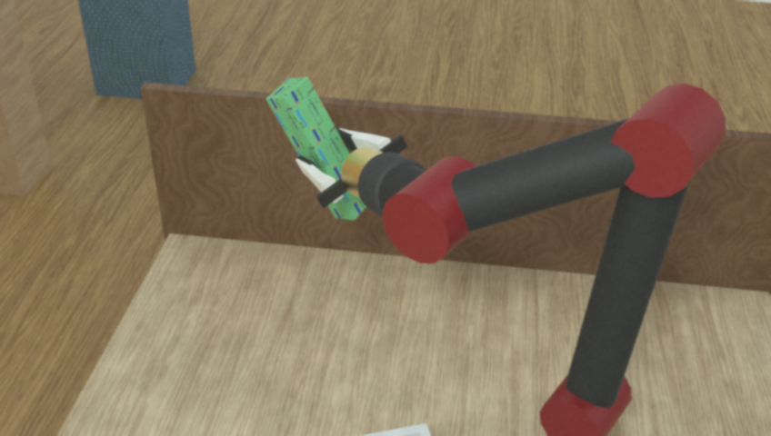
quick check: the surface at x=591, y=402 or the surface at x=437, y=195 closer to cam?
Closer: the surface at x=437, y=195
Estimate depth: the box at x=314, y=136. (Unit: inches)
Roughly 43.4 inches.
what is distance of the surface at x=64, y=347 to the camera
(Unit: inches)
Maybe 105.2 inches.
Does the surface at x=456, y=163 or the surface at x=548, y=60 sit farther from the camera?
The surface at x=548, y=60 is more distant.
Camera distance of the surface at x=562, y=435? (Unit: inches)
Roughly 41.5 inches from the viewpoint.
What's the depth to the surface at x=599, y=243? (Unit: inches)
About 58.7 inches.
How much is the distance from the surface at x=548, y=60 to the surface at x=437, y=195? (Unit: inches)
About 141.5 inches apart.
